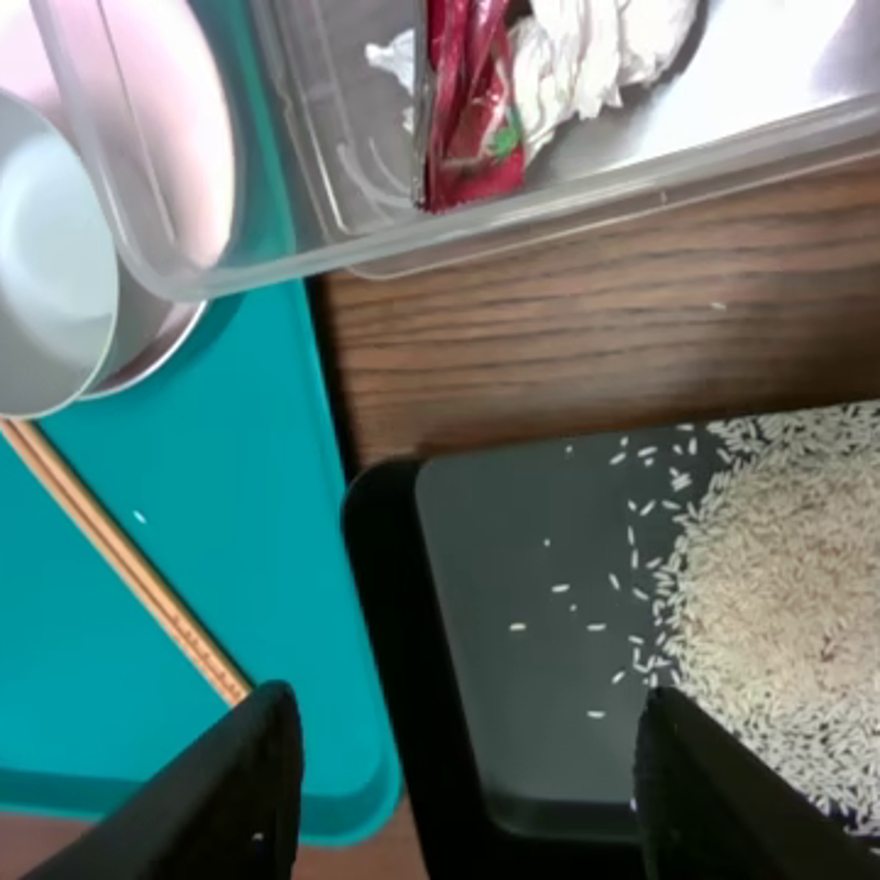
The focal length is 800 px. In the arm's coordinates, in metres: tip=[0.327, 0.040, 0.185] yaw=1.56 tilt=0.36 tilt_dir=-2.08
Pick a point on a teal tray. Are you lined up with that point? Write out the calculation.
Teal tray: at (57, 700)
Spot straight below the gripper: (647, 402)
Gap right in the picture ≈ -0.291 m
Gap up in the picture ≈ -0.182 m
Picture right, in the arm's axes = (cos(yaw), sin(yaw)) = (cos(1.56), sin(1.56)) = (0.011, 1.000)
Picture up, in the arm's axes = (-sin(yaw), cos(yaw)) = (-1.000, 0.011)
Move = gap right × picture right + gap up × picture up = -0.291 × (0.011, 1.000) + (-0.182) × (-1.000, 0.011) = (0.179, -0.293) m
New position = tip + move = (0.327, 0.040) + (0.179, -0.293) = (0.506, -0.253) m
Distance to move = √(0.179² + (-0.293)²) = 0.343 m
Lined up (within 0.02 m)? 0.343 ≥ 0.02, so no
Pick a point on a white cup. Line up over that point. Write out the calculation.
White cup: at (18, 319)
Spot straight below the gripper: (647, 402)
Gap right in the picture ≈ -0.268 m
Gap up in the picture ≈ 0.019 m
Picture right, in the arm's axes = (cos(yaw), sin(yaw)) = (cos(1.56), sin(1.56)) = (0.011, 1.000)
Picture up, in the arm's axes = (-sin(yaw), cos(yaw)) = (-1.000, 0.011)
Move = gap right × picture right + gap up × picture up = -0.268 × (0.011, 1.000) + 0.019 × (-1.000, 0.011) = (-0.022, -0.268) m
New position = tip + move = (0.327, 0.040) + (-0.022, -0.268) = (0.305, -0.228) m
Distance to move = √((-0.022)² + (-0.268)²) = 0.269 m
Lined up to begin with (within 0.02 m)? 0.269 ≥ 0.02, so no
